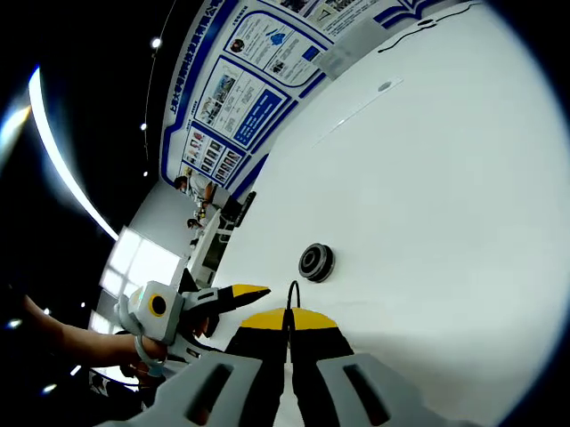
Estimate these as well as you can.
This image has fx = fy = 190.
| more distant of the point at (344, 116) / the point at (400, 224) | The point at (344, 116) |
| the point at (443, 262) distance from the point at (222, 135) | 3086 millimetres |
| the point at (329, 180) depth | 300 millimetres |
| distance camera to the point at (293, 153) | 582 millimetres |
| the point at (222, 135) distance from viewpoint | 2623 millimetres |
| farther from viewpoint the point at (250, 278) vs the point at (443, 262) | The point at (250, 278) |
